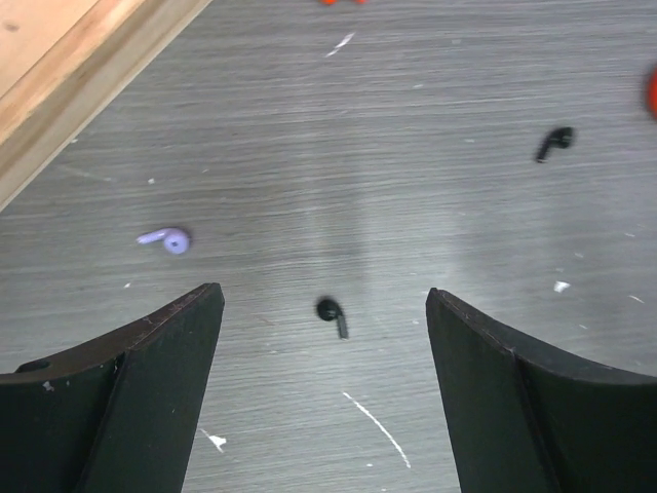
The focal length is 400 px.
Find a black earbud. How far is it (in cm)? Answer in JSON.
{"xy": [559, 138], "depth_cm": 28.8}
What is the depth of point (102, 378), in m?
0.071
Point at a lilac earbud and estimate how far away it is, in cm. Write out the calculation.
Position in the image: (177, 240)
Opposite edges: (149, 233), (188, 245)
Size in pixels = sqrt((188 - 149)**2 + (245 - 233)**2) = 41 px
Actual size ~ 2.7 cm
Distance from the camera = focal length * actual size / size in pixels = 400 * 2.7 / 41 = 26.3 cm
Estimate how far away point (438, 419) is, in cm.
30.0
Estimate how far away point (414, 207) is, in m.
0.288
